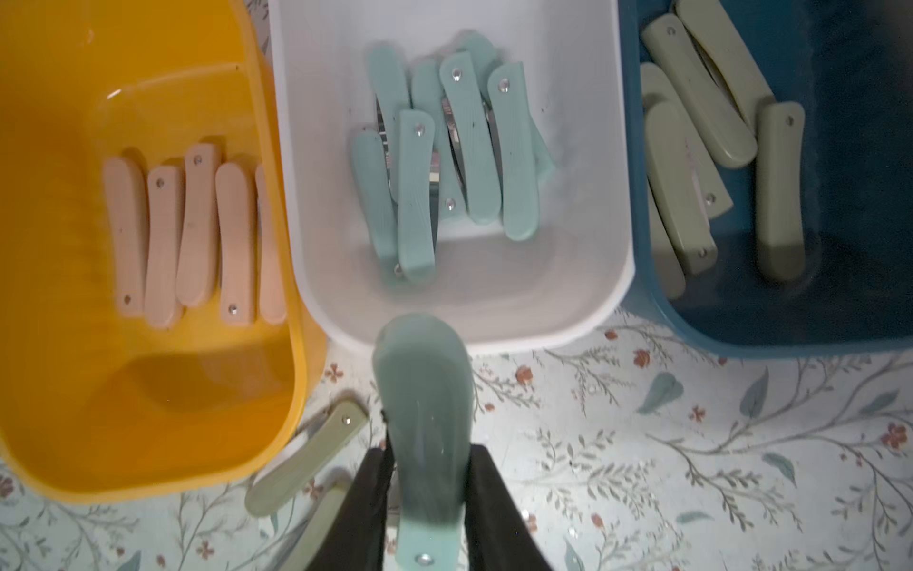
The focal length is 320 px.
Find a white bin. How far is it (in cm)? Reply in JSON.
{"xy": [486, 290], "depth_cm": 20.6}
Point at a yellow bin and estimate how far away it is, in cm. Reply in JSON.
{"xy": [138, 411], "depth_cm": 22.0}
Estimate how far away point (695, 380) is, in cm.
20.2
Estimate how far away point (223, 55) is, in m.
0.209
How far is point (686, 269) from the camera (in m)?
0.196
